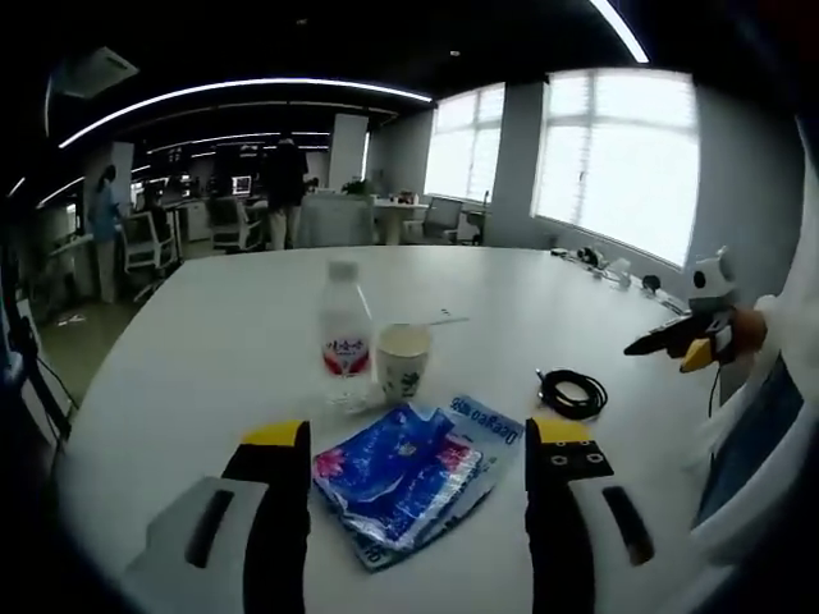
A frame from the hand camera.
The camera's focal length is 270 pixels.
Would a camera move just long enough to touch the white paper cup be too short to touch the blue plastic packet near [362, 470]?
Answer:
no
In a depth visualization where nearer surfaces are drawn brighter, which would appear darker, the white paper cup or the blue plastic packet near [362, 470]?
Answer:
the white paper cup
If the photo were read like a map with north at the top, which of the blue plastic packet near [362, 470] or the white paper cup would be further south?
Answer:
the blue plastic packet
